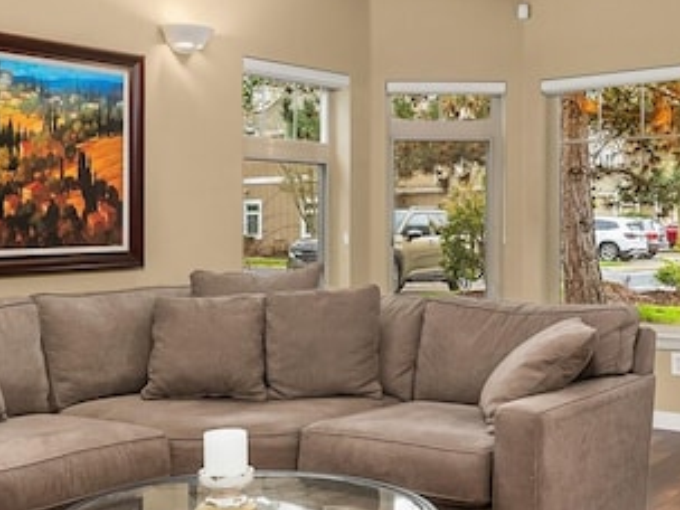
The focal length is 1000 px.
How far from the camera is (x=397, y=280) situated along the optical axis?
6034 millimetres

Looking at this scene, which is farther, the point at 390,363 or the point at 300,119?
the point at 300,119

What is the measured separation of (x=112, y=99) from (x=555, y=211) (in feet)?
9.59

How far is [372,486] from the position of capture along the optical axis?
2.58 metres

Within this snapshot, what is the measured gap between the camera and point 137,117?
4451mm

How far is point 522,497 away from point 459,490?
189 millimetres

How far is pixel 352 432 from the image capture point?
10.6ft

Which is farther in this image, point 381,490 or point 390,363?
point 390,363

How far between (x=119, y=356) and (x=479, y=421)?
145 cm

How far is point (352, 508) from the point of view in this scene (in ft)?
7.87

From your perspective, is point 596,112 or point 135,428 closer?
point 135,428

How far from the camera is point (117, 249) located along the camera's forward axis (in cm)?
439

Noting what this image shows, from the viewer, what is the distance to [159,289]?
4.28 metres

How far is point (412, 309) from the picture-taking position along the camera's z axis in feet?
13.2

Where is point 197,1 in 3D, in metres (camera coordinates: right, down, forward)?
(-0.68, -1.21, 4.80)

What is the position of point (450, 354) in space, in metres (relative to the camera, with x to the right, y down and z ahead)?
(0.42, 0.38, 3.78)

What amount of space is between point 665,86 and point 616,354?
2693 mm

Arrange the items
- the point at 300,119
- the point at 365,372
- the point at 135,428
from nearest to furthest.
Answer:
1. the point at 135,428
2. the point at 365,372
3. the point at 300,119

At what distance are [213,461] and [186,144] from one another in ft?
8.58

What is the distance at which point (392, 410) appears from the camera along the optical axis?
350 cm

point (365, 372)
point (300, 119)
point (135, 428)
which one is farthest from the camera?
point (300, 119)

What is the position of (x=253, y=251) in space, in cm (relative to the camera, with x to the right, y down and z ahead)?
(-45, -2, 524)

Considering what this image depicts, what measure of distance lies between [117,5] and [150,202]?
877mm
